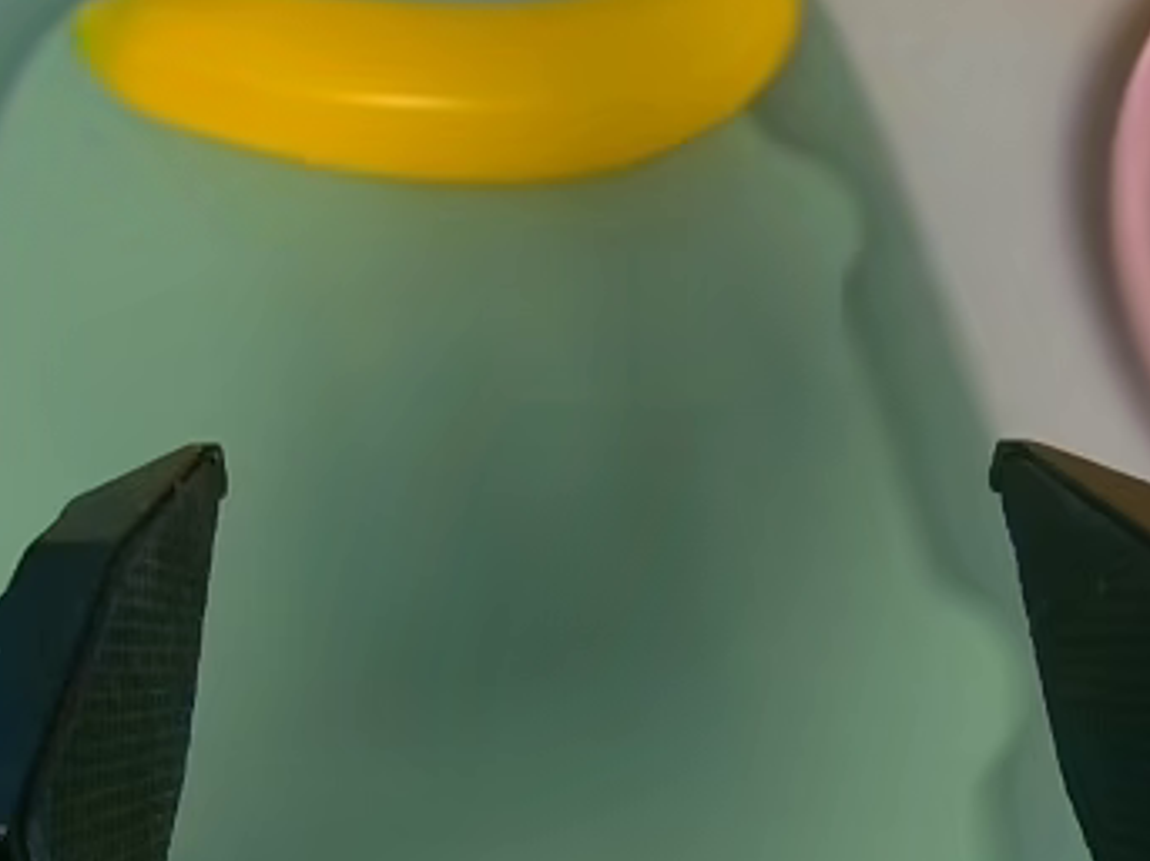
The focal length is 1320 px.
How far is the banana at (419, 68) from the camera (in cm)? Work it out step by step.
True size ≈ 14.8 cm
Edges: (138, 113), (800, 9)
Apparent size = √((800 - 138)² + (113 - 9)²) = 670 px
Distance from the camera = focal length · true size / apparent size = 1320 · 14.8 / 670 = 29.2 cm
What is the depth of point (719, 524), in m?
0.264
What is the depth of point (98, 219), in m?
0.290
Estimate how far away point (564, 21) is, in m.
0.271
